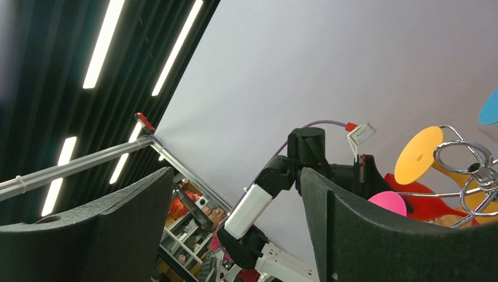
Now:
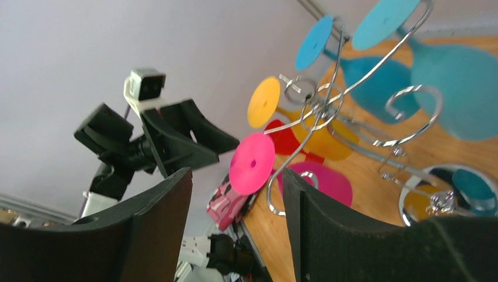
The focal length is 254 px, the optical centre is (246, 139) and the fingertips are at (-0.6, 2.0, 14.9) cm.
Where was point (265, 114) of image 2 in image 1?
[415, 170]
